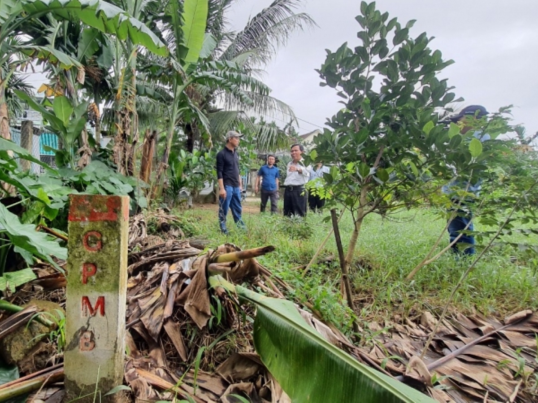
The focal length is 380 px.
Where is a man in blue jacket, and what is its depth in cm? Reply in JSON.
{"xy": [462, 185], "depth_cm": 365.3}
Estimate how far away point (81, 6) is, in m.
4.383
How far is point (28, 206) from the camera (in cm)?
355.2
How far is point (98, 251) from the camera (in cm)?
199.8
